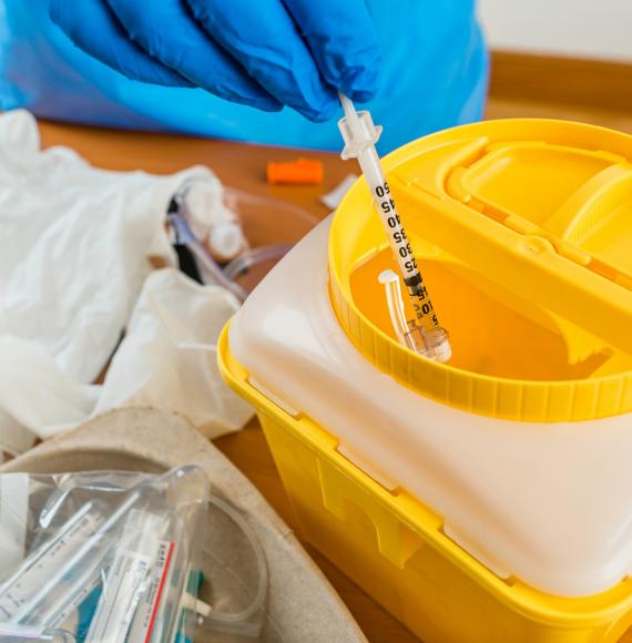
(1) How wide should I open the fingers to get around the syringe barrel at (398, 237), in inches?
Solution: 0.2 in
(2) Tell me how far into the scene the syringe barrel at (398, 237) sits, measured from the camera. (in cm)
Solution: 40.8 cm
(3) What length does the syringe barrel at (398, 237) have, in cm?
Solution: 6.4 cm
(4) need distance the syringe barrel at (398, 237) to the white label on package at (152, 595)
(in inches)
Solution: 5.8 in
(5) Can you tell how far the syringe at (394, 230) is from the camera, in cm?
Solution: 40.7 cm
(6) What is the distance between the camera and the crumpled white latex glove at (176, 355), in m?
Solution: 0.535 m
